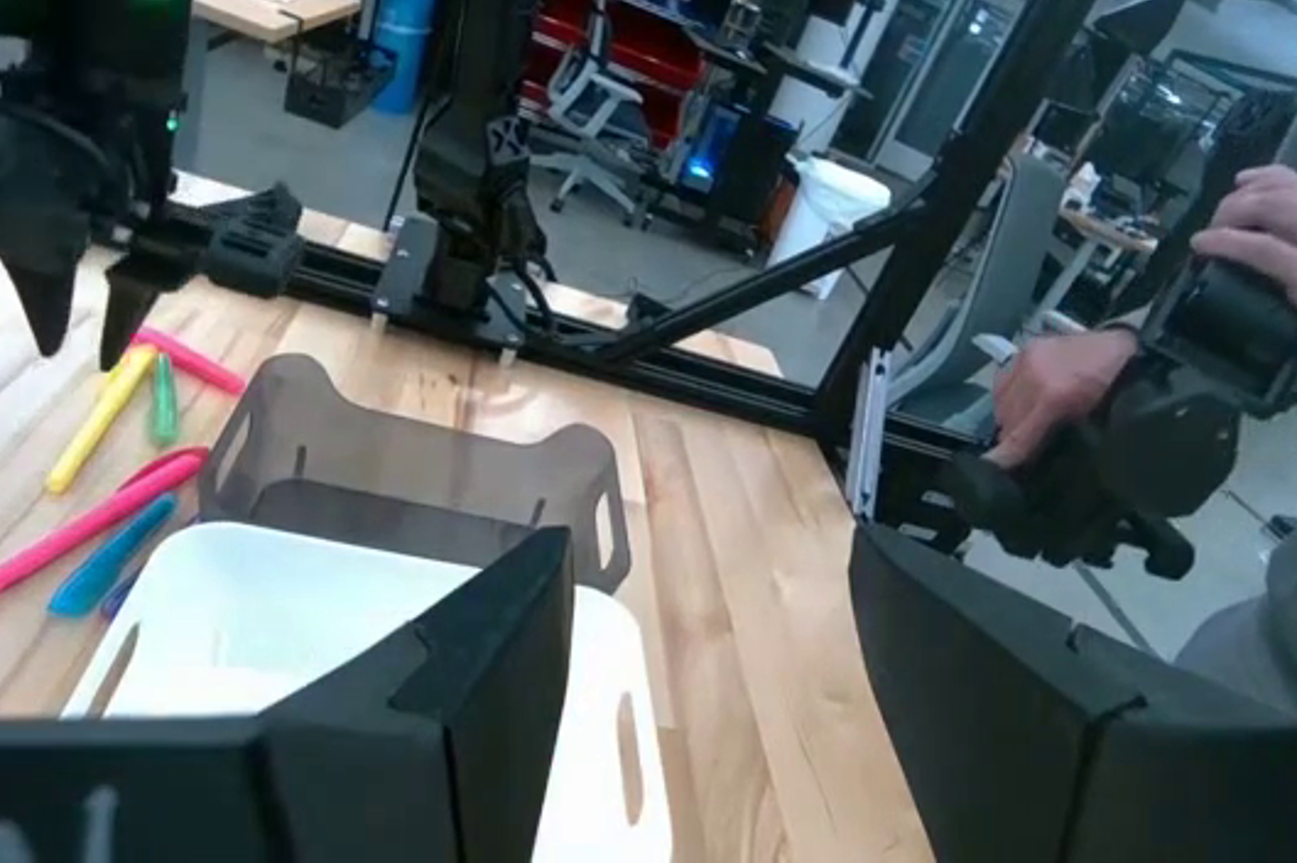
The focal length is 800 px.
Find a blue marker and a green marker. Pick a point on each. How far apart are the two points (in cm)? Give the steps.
Blue marker: pixel (91, 579), depth: about 35.7 cm
Green marker: pixel (163, 410), depth: about 46.8 cm
Gap in the image plane: about 8.7 cm
Depth gap = 46.8 - 35.7 = 11.1 cm
Straight-line distance = sqrt(gap in the image plane^2 + depth gap^2) = sqrt(8.7^2 + 11.1^2) = 14.1 cm
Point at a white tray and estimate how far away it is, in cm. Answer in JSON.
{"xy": [261, 604], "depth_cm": 33.6}
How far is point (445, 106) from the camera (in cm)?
56.8
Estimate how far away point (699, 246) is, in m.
3.895
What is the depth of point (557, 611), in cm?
9.1
